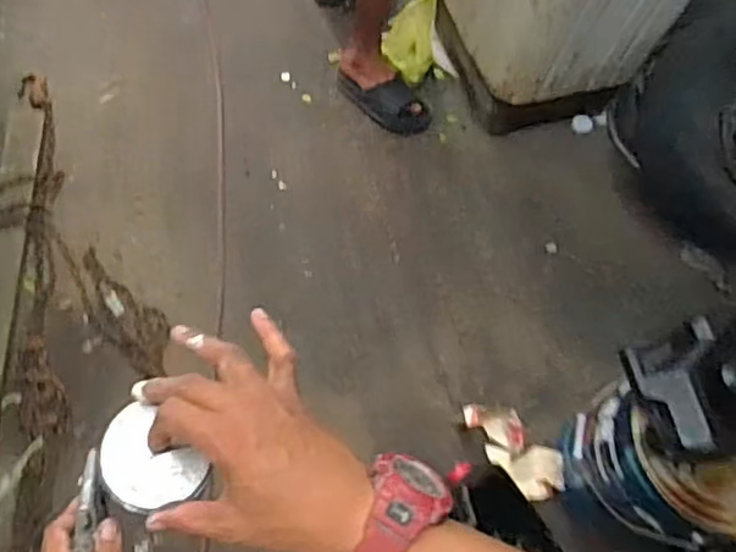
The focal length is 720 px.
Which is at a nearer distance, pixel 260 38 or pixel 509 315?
pixel 509 315

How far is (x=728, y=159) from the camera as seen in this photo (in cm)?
169.7

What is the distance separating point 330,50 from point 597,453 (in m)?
1.197

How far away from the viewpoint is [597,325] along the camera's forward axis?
1682mm

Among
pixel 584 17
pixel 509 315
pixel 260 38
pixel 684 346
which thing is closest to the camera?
pixel 684 346

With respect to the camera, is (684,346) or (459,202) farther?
(459,202)

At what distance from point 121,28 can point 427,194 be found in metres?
0.950

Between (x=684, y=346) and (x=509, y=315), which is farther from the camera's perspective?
(x=509, y=315)

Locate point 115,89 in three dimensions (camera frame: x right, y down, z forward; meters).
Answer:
(-0.658, -0.486, 1.786)

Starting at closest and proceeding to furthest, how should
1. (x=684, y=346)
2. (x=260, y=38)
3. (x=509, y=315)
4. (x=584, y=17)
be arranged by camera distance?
(x=684, y=346), (x=584, y=17), (x=509, y=315), (x=260, y=38)

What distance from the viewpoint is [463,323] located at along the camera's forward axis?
171.1cm

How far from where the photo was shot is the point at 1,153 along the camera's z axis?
1661mm

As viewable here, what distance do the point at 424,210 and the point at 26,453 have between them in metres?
1.057

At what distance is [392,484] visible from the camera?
45.0 cm

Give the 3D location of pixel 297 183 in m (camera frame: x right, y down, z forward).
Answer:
(-0.181, -0.232, 1.780)

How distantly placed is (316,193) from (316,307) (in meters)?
0.302

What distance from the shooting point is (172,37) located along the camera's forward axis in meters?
1.873

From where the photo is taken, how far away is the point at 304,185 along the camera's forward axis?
1.782 meters

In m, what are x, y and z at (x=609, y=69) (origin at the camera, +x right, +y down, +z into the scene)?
(0.554, -0.489, 1.755)

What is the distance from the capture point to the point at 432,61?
1927 millimetres

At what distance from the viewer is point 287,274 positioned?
5.496 ft

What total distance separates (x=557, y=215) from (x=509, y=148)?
203 millimetres

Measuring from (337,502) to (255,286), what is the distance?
1.230 metres
